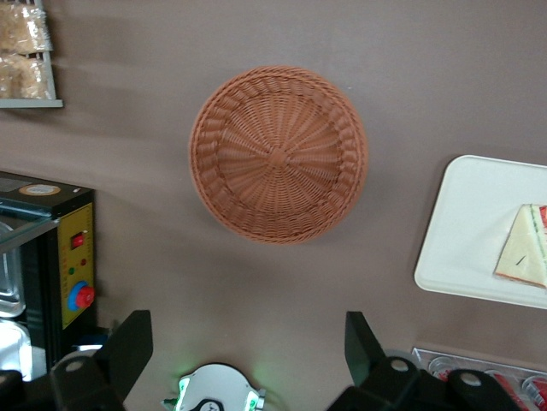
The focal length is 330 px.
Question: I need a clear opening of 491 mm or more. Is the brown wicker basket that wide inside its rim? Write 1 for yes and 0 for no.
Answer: 0

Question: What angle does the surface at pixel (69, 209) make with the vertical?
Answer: Around 1 degree.

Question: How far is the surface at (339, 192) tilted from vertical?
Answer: Around 34 degrees.

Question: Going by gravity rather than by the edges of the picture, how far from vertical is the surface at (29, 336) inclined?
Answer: Around 79 degrees.

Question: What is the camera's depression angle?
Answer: Around 72 degrees.

